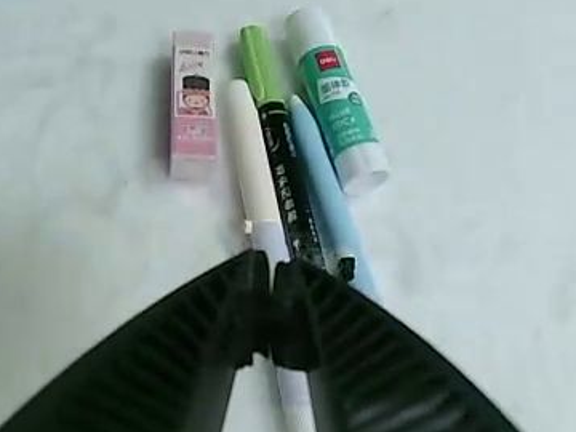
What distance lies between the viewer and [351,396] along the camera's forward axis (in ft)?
0.319

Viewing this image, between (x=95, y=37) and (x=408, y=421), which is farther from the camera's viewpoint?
(x=95, y=37)

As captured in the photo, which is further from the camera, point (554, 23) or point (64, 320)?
point (554, 23)

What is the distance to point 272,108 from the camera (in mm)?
276

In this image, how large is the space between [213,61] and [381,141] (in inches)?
2.98

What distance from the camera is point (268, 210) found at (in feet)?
0.847

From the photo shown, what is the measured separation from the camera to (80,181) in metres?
0.257

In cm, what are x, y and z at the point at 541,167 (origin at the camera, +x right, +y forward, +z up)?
(10.7, 30.1, 2.1)

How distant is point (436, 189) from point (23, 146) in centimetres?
15.6

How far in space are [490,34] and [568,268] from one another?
4.67 inches

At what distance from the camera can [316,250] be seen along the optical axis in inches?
10.10

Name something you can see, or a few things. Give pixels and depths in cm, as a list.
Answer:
- white pen (250,160): 26.5 cm

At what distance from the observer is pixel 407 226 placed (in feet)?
0.906

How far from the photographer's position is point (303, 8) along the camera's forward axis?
303mm

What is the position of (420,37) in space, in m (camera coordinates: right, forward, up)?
(0.060, 0.322, 0.081)

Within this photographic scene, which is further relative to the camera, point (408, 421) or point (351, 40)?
point (351, 40)

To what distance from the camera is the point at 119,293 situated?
0.797 ft

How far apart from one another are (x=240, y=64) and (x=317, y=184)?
6.4 centimetres
